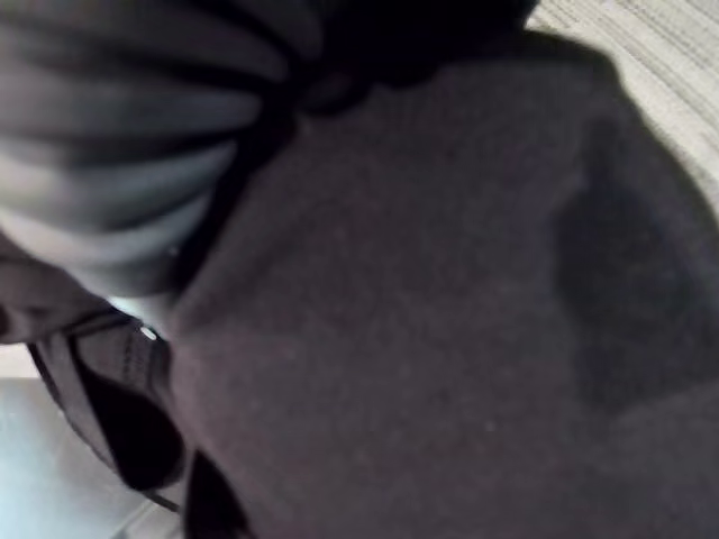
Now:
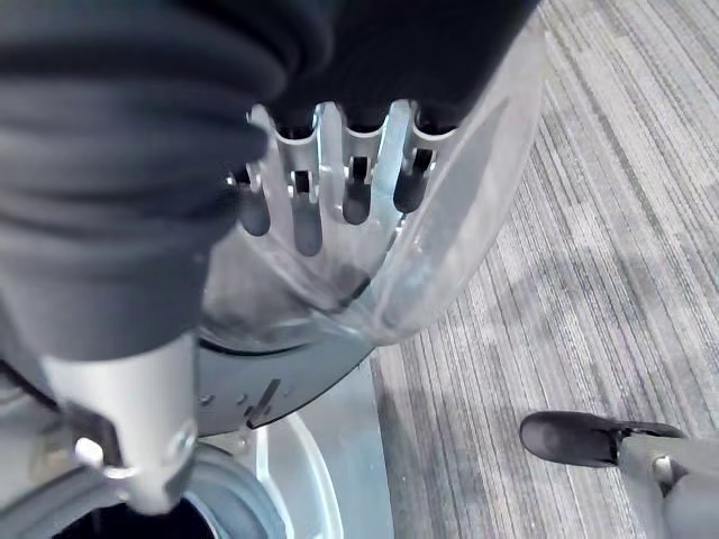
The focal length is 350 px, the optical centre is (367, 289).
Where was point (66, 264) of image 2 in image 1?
out of view
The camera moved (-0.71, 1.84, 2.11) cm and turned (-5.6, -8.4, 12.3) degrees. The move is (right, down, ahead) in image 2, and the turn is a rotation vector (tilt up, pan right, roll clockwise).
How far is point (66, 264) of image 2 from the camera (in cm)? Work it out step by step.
Match in image 1: out of view, so can't triangulate
Depth by eye ≈ 55.7 cm
